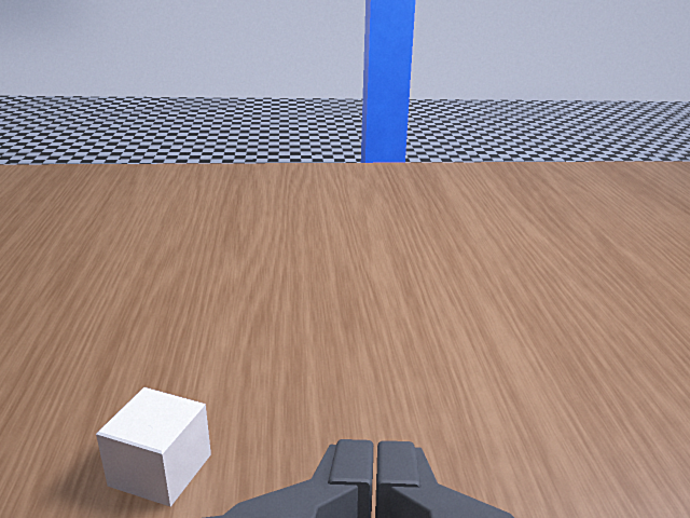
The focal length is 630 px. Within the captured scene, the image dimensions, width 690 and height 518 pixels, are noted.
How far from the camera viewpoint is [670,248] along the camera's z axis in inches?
17.81

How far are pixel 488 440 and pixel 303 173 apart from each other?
1.156ft

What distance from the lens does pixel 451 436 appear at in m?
0.281

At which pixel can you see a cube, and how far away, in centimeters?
(154, 446), 23.5 centimeters

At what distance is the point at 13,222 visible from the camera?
47.1 cm

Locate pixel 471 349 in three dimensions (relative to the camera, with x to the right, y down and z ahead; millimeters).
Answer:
(69, 49, 340)

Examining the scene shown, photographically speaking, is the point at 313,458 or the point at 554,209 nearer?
the point at 313,458

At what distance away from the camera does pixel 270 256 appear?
0.431 metres

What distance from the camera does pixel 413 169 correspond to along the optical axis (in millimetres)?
590

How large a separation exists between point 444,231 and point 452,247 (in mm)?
27

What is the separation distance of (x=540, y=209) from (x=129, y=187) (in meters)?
0.342

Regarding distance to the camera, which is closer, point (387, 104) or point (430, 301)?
point (430, 301)

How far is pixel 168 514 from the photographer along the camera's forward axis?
0.799ft

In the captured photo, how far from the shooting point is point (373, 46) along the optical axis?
1456mm

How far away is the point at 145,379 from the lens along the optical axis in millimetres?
315

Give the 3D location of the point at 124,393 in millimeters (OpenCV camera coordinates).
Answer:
(-104, 64, 305)

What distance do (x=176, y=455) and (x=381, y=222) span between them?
0.909 feet
